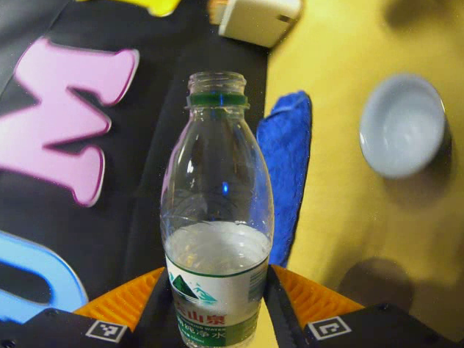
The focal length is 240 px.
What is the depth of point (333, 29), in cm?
31.9
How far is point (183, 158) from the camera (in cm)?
10.7
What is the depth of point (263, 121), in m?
0.51
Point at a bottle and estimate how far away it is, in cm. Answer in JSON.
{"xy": [217, 206], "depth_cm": 10.2}
